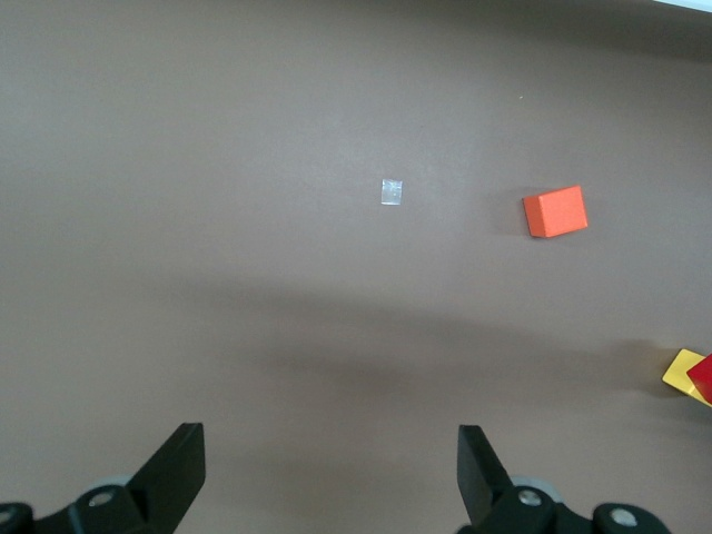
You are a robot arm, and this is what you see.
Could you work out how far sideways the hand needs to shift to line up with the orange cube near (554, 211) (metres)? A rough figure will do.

The arm's lateral step to align the jaws with the orange cube near (554, 211) is 0.23 m right.

